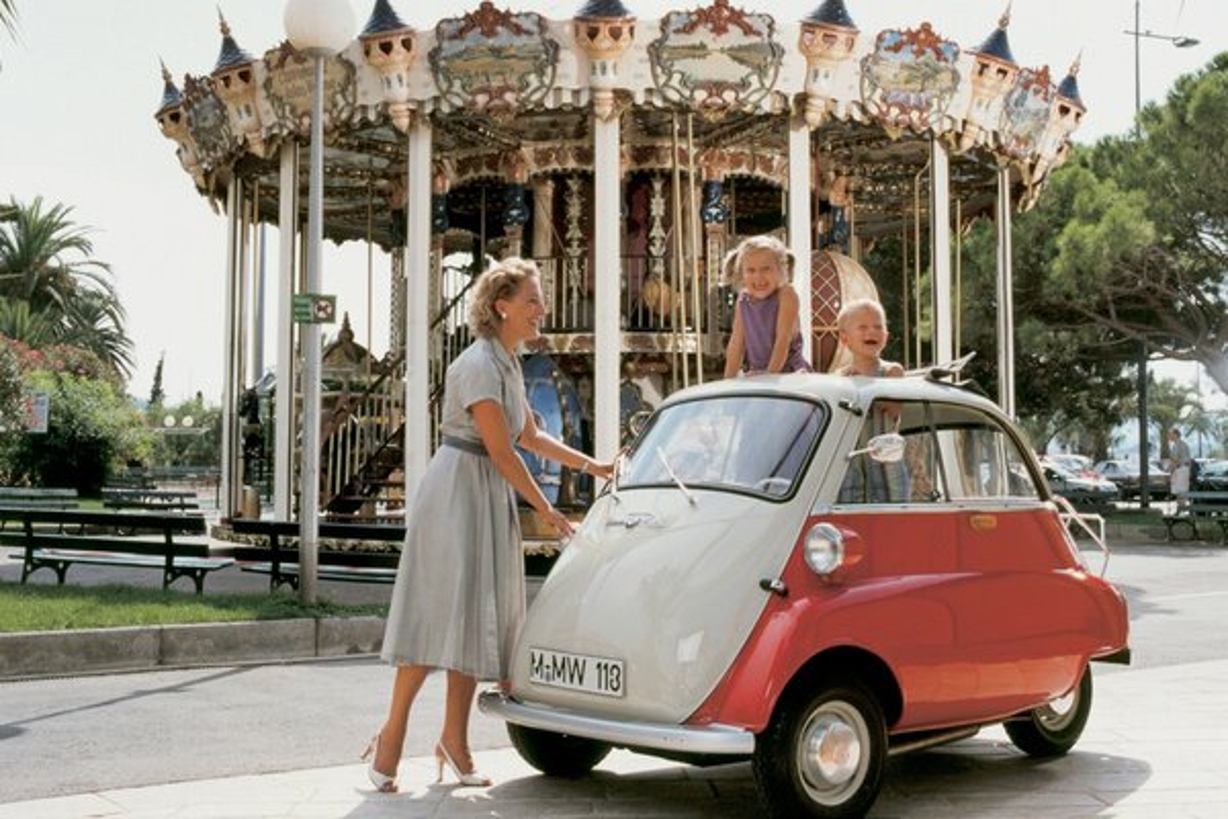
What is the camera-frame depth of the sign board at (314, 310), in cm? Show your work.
Edges: (292, 308), (336, 308)
True size parallel to the image plane ≈ 35.9 cm
Apparent size = 336 - 292 = 44 px
Focal length ≈ 1450 px
Depth = focal length × true size / apparent size = 1450 × 35.9 / 44 = 1183.1 cm
